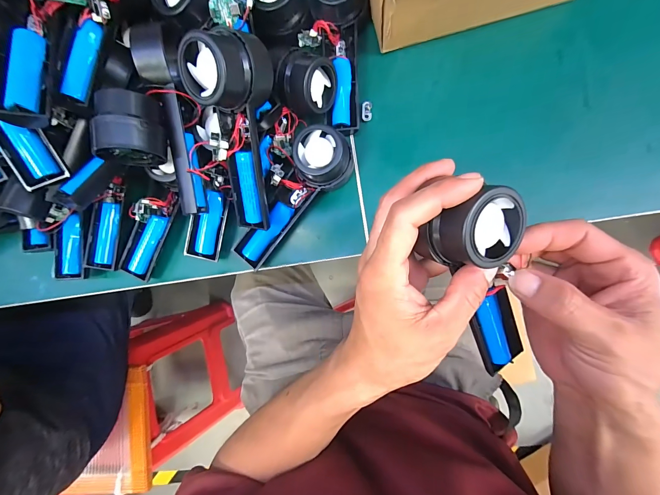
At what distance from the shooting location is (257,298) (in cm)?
51.9

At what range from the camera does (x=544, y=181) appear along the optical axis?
11.97 inches

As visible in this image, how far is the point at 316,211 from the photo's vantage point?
13.08 inches

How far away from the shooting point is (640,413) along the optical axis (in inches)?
7.11

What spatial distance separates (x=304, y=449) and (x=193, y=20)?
0.393m

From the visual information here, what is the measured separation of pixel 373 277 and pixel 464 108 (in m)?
0.240

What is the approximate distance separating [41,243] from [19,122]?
0.158 metres

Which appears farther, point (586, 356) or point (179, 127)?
point (179, 127)

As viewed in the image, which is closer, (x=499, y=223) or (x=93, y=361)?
(x=499, y=223)

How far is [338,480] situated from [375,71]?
397mm

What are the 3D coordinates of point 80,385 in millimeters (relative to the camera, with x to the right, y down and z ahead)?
(-421, 233, 507)

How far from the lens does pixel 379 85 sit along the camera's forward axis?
1.064 ft

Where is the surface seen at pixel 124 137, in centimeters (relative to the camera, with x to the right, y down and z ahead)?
(-16.7, -8.9, 24.3)

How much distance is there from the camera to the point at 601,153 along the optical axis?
0.966ft

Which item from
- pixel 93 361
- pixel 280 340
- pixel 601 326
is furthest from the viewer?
pixel 93 361

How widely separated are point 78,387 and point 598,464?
2.249 ft

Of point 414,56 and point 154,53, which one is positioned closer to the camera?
point 154,53

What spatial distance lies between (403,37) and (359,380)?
321 millimetres

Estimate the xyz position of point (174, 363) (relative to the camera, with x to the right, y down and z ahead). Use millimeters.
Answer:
(-536, 401, 1038)

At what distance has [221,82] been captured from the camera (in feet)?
0.722

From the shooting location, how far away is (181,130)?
0.860 ft

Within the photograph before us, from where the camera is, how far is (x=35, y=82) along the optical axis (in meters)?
0.231

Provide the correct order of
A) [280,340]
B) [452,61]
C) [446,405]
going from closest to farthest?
1. [452,61]
2. [446,405]
3. [280,340]
